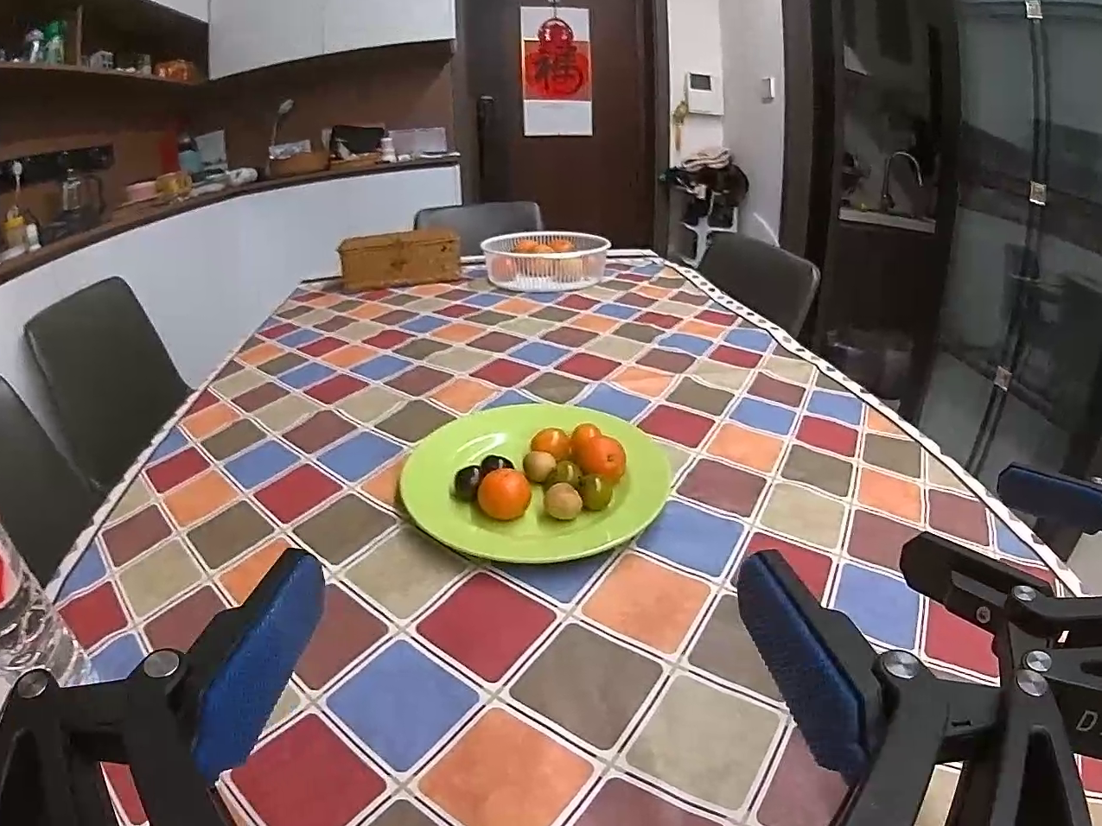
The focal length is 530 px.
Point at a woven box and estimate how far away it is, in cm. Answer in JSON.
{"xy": [429, 253], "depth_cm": 103.8}
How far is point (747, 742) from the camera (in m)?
0.225
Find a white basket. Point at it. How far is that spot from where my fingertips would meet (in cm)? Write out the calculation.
Where the fingertips would meet: at (530, 545), depth ≈ 13.1 cm
White basket: at (577, 269), depth ≈ 98.2 cm
Ahead = object depth - fingertip depth = 98.2 - 13.1 = 85.1 cm
Right of the fingertips ≈ 8.9 cm
Down from the fingertips ≈ -29.5 cm
Straight-line distance = √(ahead² + right² + down²) = √(85.1² + 8.9² + (-29.5)²) = 90.5 cm
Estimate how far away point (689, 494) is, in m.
0.423
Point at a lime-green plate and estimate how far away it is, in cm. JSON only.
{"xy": [534, 537], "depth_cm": 37.6}
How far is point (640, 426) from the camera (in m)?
0.527
